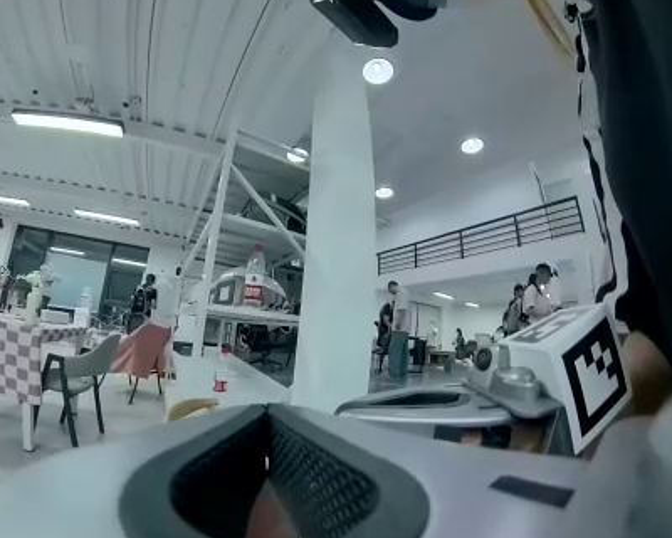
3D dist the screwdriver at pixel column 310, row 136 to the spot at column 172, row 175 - Screwdriver not found
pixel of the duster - Not in frame
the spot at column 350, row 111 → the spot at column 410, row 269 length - 7.0 m
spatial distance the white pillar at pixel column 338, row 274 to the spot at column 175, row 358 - 1.4 m
